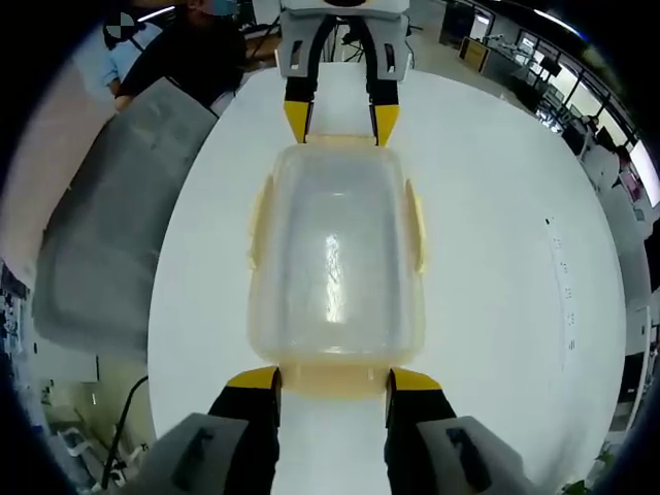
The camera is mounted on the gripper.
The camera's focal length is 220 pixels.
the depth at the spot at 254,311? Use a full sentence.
The distance between the lens and the spot at 254,311 is 0.190 m.
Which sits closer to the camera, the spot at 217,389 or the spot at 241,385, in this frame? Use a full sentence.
Between the spot at 217,389 and the spot at 241,385, the lens is nearest to the spot at 241,385.
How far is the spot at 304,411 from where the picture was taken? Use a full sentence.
From the lens, the spot at 304,411 is about 0.166 m away.
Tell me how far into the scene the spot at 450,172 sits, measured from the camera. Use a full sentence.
The range from the camera to the spot at 450,172 is 0.247 m.
